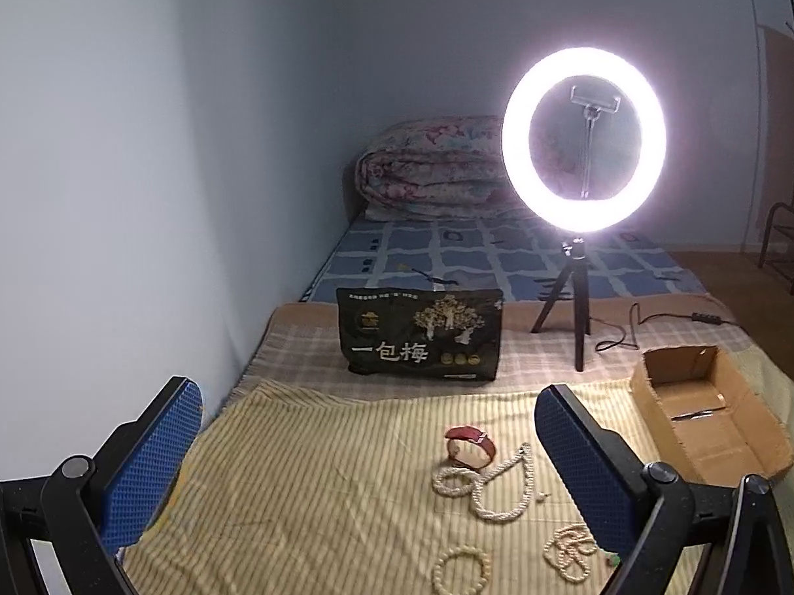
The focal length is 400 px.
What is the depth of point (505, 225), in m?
1.263
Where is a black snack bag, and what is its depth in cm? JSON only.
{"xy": [394, 329], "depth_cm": 58.2}
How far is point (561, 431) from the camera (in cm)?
8.7
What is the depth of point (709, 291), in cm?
132.2
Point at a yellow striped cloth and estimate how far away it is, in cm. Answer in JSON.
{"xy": [303, 521], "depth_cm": 37.5}
